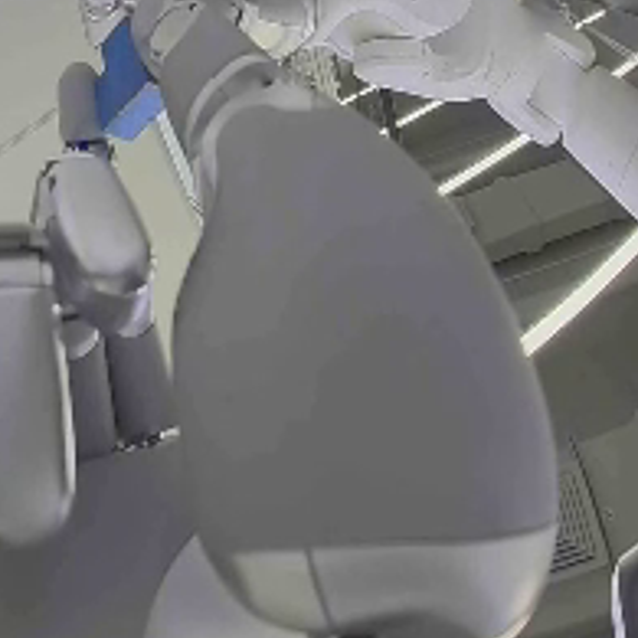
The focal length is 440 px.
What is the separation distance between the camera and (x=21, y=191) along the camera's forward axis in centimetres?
104.6

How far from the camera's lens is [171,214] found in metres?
1.393

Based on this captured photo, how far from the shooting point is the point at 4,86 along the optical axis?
935mm

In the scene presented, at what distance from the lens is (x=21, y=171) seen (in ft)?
3.400

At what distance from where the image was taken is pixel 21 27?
0.927 m

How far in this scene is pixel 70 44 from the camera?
1.049 m
